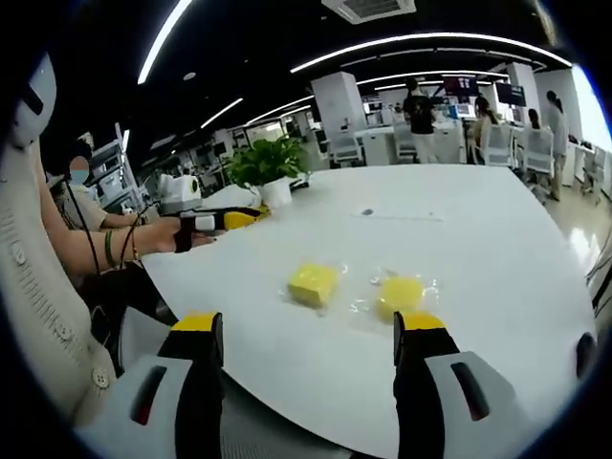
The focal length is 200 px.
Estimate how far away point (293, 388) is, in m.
0.233
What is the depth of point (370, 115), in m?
5.022
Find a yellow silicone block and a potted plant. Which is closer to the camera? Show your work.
Yellow silicone block: at (313, 281), depth ≈ 38.7 cm
Potted plant: at (262, 166), depth ≈ 75.4 cm
Depths: 38.7 < 75.4
Closer to the camera: yellow silicone block
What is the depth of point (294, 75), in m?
3.972
